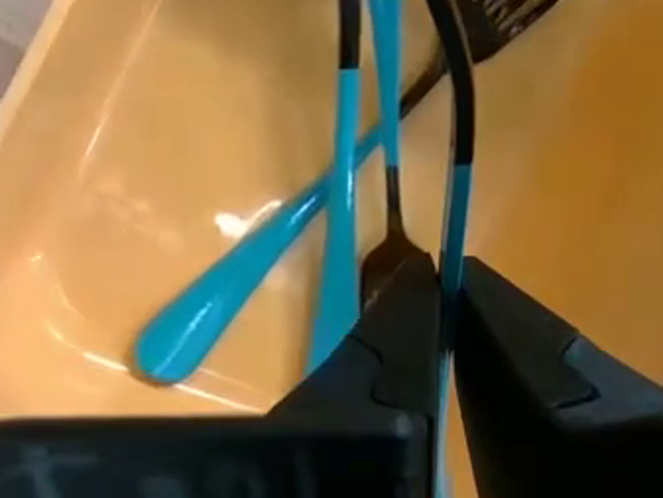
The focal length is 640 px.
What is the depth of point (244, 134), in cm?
17.5
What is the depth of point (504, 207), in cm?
19.4
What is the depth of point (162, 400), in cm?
18.1
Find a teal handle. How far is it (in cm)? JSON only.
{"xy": [178, 337], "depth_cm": 17.6}
